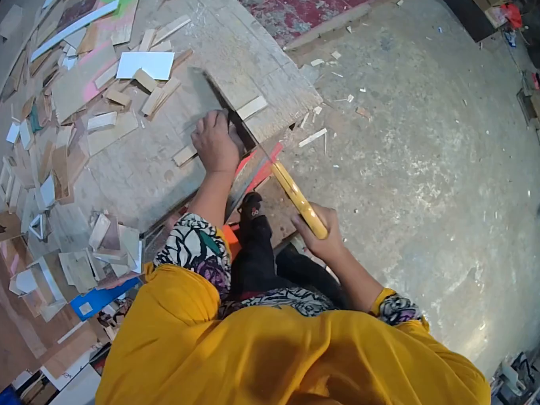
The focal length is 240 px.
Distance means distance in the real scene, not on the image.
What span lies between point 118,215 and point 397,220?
1278 mm

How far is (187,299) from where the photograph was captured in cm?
25.6

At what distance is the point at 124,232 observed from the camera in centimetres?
46.7

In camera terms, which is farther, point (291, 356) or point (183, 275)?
point (183, 275)

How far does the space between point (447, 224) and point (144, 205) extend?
1.577 meters

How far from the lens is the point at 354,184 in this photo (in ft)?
3.888

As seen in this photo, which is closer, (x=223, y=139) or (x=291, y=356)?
(x=291, y=356)

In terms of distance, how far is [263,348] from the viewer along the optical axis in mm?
219

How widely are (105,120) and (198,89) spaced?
0.240 m

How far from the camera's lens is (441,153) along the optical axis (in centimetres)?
116.1

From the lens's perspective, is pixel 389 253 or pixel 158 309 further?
pixel 389 253

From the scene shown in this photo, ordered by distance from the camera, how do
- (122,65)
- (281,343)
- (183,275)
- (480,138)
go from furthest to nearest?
(480,138) → (122,65) → (183,275) → (281,343)

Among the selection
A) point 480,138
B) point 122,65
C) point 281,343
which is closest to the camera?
point 281,343

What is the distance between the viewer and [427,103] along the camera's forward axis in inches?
44.54

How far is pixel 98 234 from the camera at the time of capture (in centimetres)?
44.8

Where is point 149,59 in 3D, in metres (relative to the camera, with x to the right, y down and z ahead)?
(-0.265, -0.314, 0.421)

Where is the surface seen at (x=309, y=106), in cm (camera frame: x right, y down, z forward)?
(8.0, -19.5, 46.5)

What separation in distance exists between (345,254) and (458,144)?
4.547 ft

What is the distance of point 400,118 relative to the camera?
1.139m

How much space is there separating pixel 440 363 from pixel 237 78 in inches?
22.79

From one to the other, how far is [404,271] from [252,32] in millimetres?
1400

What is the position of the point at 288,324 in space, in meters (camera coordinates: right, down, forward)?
(0.023, 0.153, 0.279)

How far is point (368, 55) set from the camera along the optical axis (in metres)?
1.098
